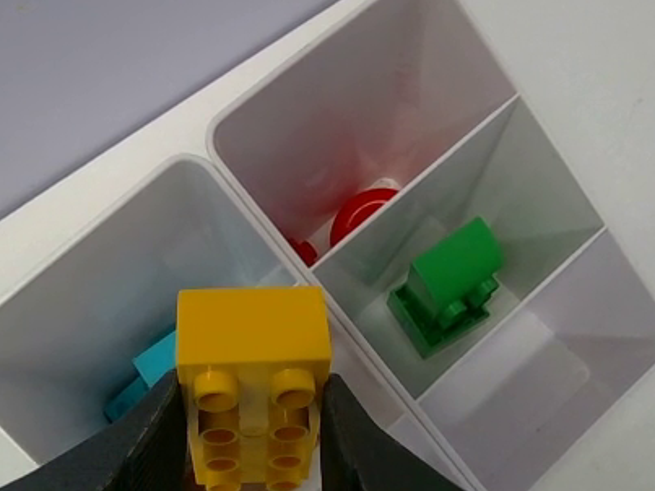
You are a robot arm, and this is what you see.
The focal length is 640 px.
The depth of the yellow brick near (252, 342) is 13.2 cm.
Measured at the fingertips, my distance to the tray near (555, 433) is 18.9 cm.
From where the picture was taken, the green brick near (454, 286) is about 24.0 cm away.
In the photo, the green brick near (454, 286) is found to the right of the gripper.
